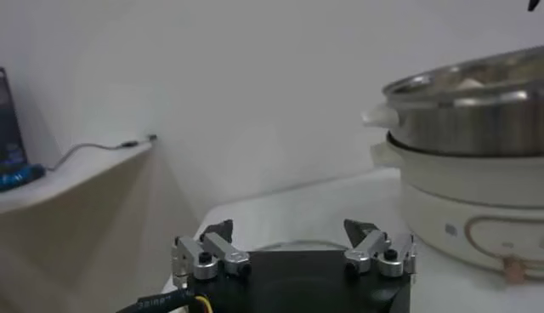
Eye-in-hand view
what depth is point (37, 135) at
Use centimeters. Its depth is about 73 cm.
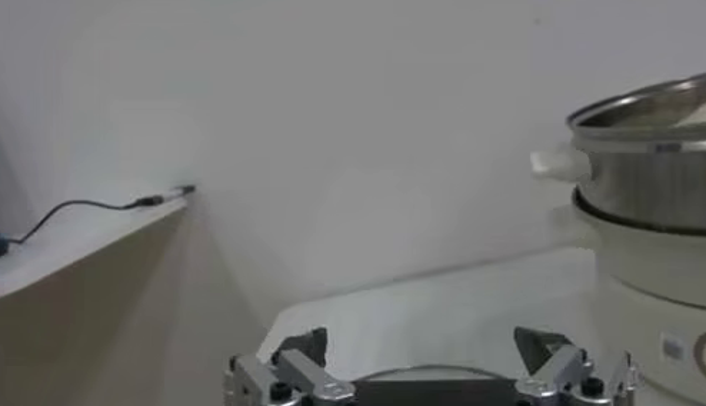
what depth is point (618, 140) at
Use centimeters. Its depth is about 32 cm.
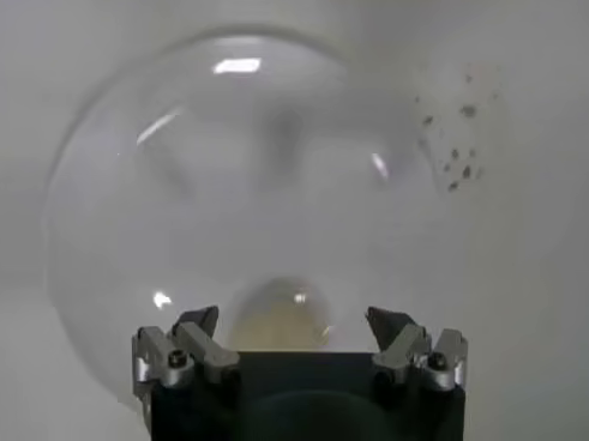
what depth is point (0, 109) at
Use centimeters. Its depth is about 30 cm.
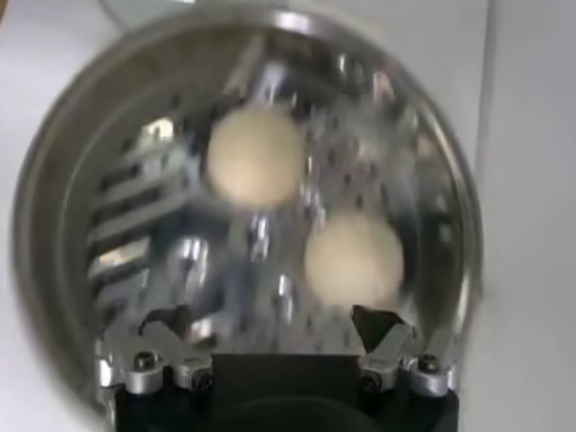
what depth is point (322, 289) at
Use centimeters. Its depth is about 33 cm.
